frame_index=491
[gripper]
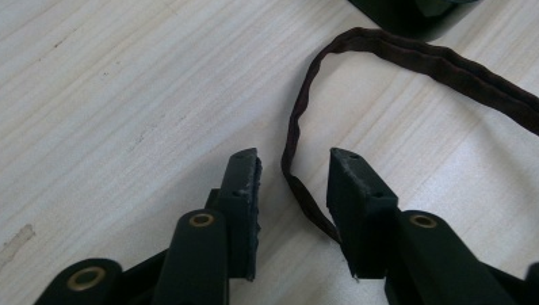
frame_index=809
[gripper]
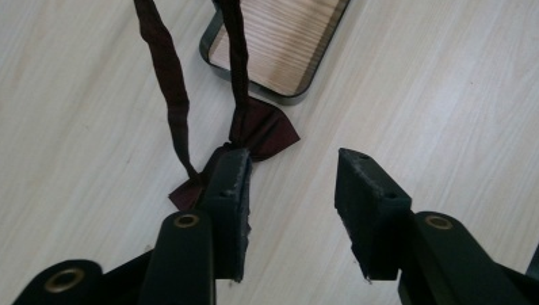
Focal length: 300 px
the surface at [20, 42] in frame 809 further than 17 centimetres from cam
Yep

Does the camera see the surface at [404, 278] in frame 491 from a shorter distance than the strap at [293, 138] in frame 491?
Yep

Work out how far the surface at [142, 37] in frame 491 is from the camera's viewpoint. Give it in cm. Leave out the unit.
12.8

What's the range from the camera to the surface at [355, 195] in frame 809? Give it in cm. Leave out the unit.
8.9

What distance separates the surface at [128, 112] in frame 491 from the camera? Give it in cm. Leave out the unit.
12.3

